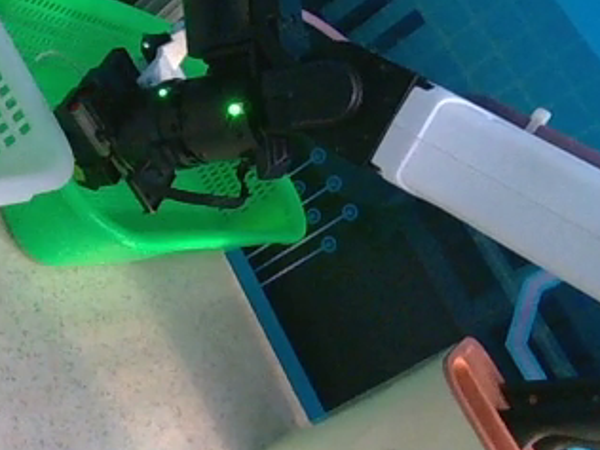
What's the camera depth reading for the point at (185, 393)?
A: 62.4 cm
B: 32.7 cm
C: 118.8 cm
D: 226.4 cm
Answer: A: 62.4 cm
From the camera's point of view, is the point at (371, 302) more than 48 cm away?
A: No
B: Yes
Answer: B: Yes
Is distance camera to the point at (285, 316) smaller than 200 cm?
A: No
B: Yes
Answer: B: Yes
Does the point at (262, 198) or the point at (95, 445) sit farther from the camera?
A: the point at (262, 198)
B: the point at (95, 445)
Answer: A: the point at (262, 198)
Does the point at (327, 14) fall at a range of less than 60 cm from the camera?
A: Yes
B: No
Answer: B: No
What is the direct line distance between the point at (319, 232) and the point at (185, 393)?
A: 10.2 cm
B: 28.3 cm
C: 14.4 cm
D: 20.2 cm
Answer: B: 28.3 cm
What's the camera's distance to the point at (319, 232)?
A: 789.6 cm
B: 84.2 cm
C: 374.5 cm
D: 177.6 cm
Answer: B: 84.2 cm
